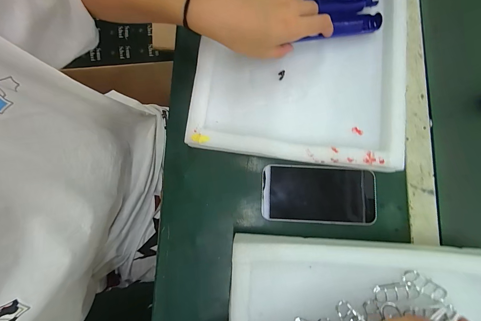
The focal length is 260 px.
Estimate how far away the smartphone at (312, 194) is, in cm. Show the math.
Edge pixels: (261, 192), (375, 197)
True span across the view ≈ 16.0 cm
Span in pixels = √((375 - 261)² + (197 - 192)²) = 114 px
Distance = focal length · true span / span in pixels = 260 · 16.0 / 114 = 36.5 cm
